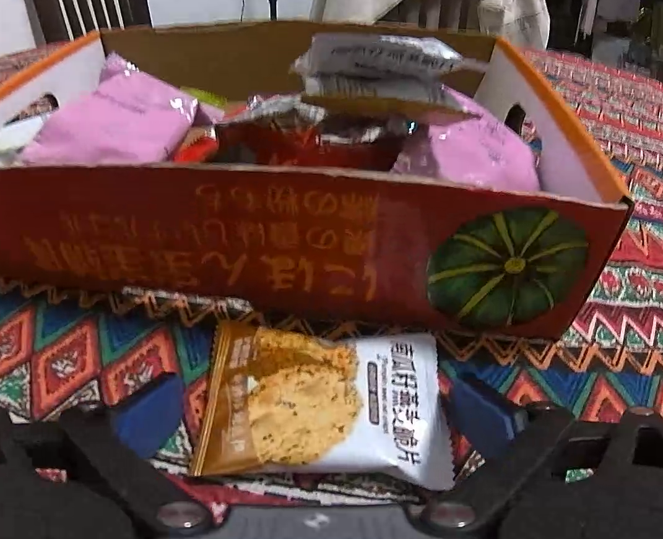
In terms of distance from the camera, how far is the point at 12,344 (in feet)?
0.544

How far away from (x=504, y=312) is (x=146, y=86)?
0.195m

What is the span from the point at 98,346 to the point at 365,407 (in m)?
0.110

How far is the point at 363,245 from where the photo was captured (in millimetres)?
151

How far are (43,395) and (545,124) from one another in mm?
258

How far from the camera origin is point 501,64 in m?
0.280

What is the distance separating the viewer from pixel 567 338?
0.585 feet

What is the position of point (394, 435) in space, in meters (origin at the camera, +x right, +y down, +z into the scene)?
(0.020, 0.052, 0.135)

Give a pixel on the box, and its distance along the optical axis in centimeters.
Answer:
(256, 233), 15.2 centimeters

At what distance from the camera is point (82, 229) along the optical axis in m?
0.160

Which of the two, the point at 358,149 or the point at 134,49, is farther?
the point at 134,49

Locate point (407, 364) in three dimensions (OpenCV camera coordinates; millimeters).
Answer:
(27, 33, 158)

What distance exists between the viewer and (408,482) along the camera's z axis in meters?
0.134

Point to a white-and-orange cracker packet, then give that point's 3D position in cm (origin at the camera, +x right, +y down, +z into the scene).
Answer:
(318, 413), at (-0.4, 4.5, 13.8)

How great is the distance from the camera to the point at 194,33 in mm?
314

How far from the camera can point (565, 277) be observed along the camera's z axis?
151 mm

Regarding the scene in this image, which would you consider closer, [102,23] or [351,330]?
[351,330]

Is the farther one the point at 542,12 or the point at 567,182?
the point at 542,12

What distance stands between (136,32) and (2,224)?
23.0 centimetres
